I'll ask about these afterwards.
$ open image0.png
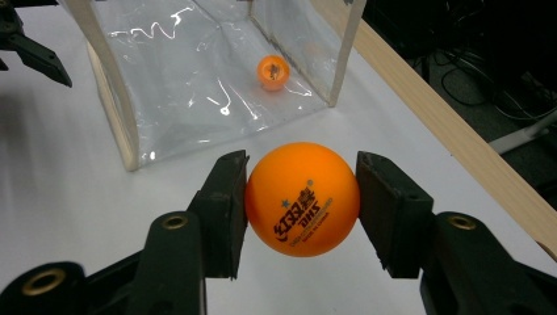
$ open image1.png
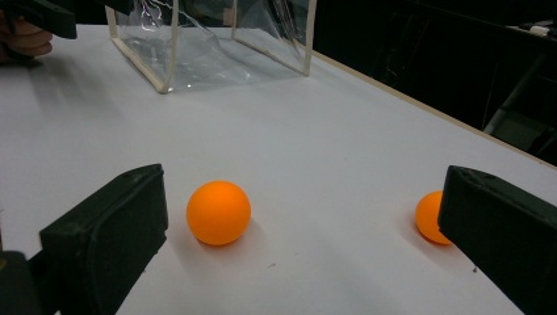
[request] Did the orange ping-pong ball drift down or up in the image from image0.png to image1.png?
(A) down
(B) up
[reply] A
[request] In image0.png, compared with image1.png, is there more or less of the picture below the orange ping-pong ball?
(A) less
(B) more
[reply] B
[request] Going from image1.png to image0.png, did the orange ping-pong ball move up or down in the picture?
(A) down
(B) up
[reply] B
